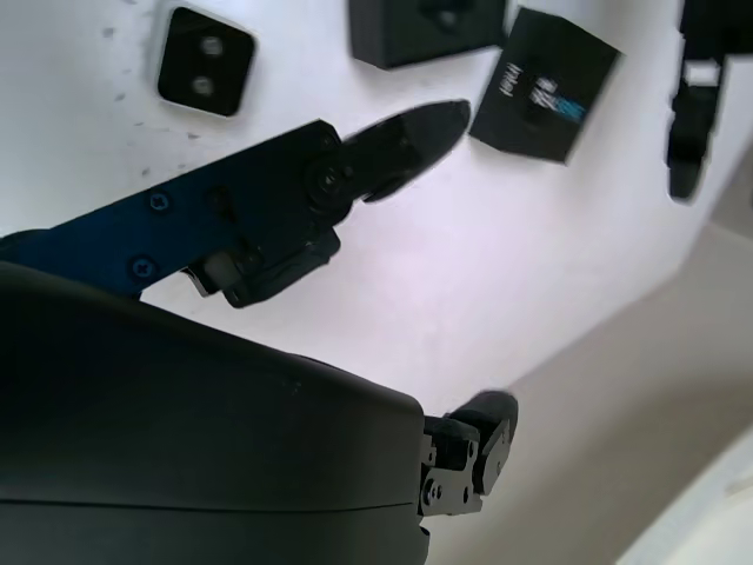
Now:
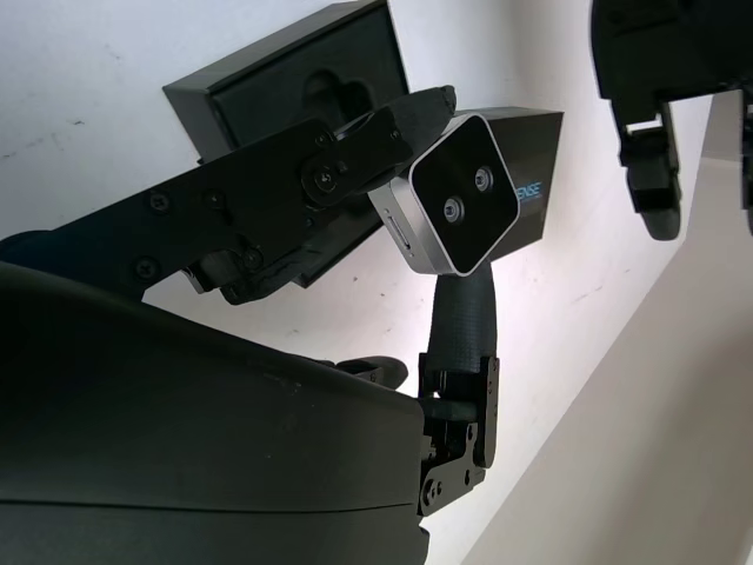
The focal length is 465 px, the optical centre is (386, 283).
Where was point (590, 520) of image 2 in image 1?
[503, 490]
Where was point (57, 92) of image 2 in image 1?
out of view
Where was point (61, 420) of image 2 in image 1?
on the gripper
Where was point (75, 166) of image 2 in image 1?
out of view
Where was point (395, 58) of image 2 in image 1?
out of view
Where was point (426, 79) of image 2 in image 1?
out of view
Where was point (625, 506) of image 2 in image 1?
[538, 488]
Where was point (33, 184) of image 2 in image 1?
out of view
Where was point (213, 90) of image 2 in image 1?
out of view
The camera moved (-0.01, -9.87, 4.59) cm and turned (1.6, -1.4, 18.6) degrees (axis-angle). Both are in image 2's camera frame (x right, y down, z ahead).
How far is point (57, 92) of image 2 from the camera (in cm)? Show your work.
Match in image 1: out of view, so can't triangulate
Depth by eye ≈ 14.8 cm
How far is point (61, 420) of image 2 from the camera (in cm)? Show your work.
Match in image 1: it moves with the camera, so can't triangulate
Depth by eye ≈ 4.8 cm
